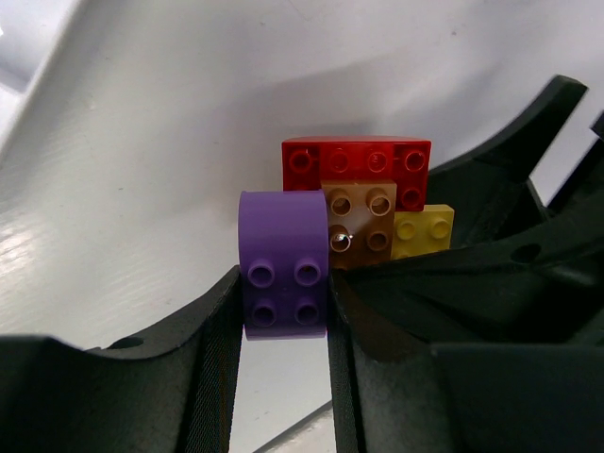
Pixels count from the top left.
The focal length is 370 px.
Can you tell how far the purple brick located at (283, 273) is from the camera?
about 13.1 cm
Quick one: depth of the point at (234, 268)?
about 14.1 cm
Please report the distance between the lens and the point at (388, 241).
about 15.1 cm
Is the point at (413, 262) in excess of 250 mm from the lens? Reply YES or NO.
NO
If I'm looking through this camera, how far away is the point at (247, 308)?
about 13.4 cm
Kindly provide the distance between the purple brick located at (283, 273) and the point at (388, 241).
about 4.8 cm
